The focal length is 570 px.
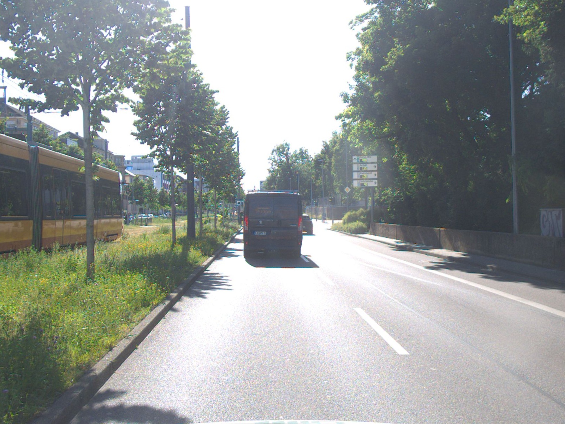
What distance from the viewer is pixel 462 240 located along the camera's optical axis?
21486 mm

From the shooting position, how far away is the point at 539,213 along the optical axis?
1875 centimetres

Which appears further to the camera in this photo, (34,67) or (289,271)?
(289,271)

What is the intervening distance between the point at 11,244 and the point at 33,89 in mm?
6323

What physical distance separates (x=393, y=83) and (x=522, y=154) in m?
9.92

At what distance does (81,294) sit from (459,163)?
2322 cm

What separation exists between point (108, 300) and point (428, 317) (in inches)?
182

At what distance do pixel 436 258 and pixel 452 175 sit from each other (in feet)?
30.9

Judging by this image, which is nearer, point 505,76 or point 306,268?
point 306,268

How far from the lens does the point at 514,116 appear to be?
797 inches

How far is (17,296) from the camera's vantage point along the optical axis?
7.87 m

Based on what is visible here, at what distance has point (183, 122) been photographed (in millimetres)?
18957

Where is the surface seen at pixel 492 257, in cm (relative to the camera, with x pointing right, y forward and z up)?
(669, 1833, -137)

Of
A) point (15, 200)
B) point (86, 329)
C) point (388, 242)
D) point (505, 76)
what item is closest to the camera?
point (86, 329)

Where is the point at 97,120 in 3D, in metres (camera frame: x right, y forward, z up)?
(-3.30, 10.12, 1.56)

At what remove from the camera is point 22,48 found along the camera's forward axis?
31.2ft

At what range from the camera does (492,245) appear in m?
18.8

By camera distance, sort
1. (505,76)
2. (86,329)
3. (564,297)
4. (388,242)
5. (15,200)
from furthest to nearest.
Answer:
(388,242)
(505,76)
(15,200)
(564,297)
(86,329)

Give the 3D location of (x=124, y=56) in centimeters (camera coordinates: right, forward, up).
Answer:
(-271, 973, 255)

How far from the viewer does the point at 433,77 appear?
22389mm

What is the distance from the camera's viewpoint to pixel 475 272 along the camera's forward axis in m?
14.9

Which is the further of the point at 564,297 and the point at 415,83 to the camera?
the point at 415,83

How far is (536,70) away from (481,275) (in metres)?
9.25
